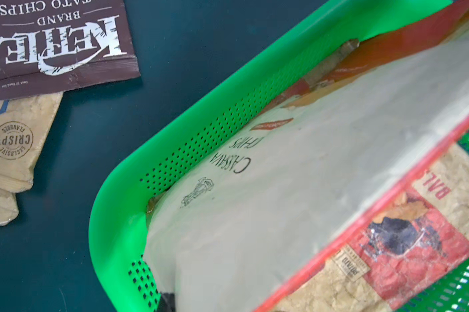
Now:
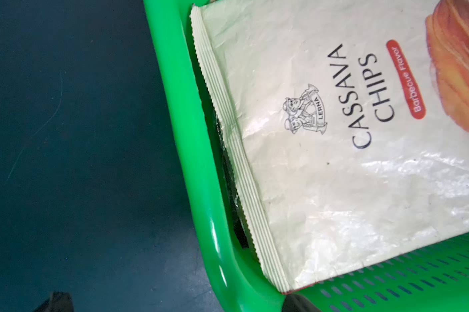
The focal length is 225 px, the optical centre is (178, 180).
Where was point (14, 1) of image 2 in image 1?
[13, 249]
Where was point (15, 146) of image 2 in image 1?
out of view
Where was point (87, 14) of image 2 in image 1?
[67, 234]
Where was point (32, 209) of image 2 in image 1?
out of view
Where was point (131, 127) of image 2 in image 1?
hidden
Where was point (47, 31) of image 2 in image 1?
[43, 259]
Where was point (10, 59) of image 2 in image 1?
[23, 293]
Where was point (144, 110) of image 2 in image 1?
hidden
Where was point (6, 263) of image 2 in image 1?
out of view
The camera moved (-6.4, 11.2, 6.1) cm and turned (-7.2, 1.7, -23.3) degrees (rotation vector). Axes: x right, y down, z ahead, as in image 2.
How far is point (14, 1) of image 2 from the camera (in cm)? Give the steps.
Match in image 1: (13, 249)
Lens distortion: small, but non-square pixels can throw off triangulation
Depth by eye ≈ 20.6 cm
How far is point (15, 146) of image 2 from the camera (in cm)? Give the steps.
Match in image 1: out of view, so can't triangulate
Depth by eye ≈ 20.5 cm
